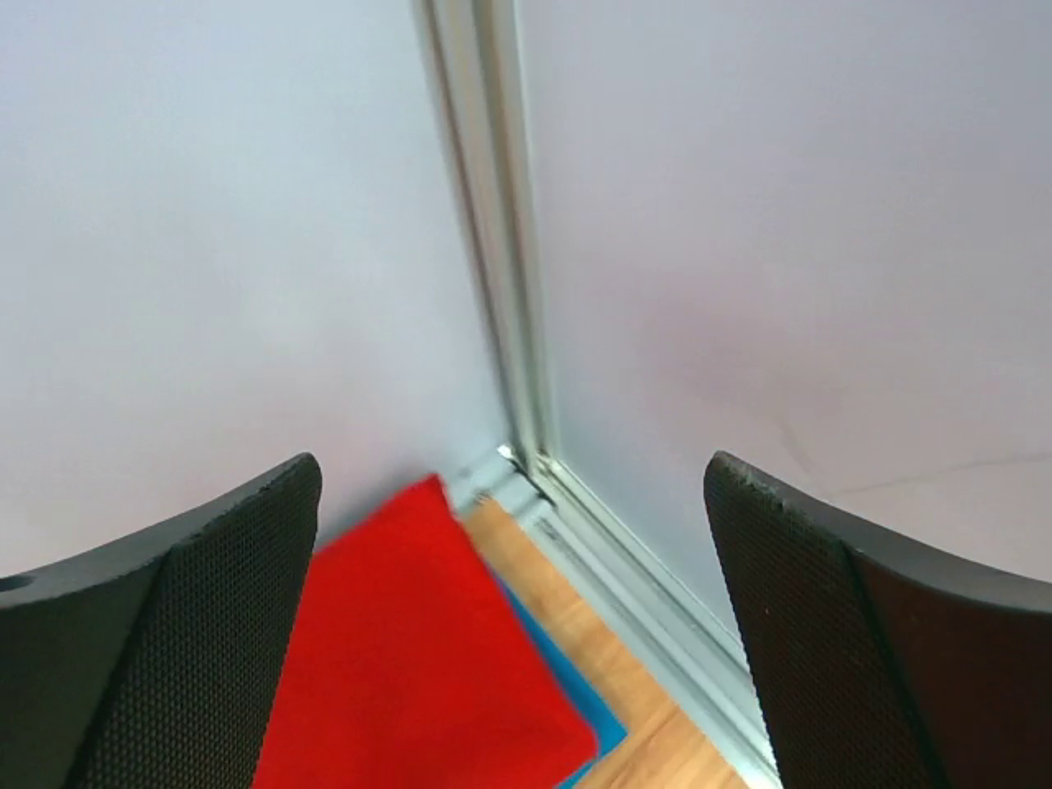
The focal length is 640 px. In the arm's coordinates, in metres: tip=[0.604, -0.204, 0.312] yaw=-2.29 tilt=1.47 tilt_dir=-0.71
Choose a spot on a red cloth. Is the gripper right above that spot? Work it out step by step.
Red cloth: at (418, 686)
Spot straight below the gripper: (557, 686)
Gap right in the picture ~ -0.084 m
Gap up in the picture ~ 0.002 m
Picture right, in the arm's axes = (cos(yaw), sin(yaw)) = (cos(-2.29), sin(-2.29)) = (-0.659, -0.752)
Picture up, in the arm's axes = (-sin(yaw), cos(yaw)) = (0.752, -0.659)
Move = gap right * picture right + gap up * picture up = -0.084 * (-0.659, -0.752) + 0.002 * (0.752, -0.659) = (0.057, 0.062) m
Target = tip + move = (0.604, -0.204) + (0.057, 0.062) = (0.661, -0.142) m
Length of the move = sqrt(0.057**2 + 0.062**2) = 0.084 m
Lined up (within 0.02 m)? 0.084 >= 0.02, so no
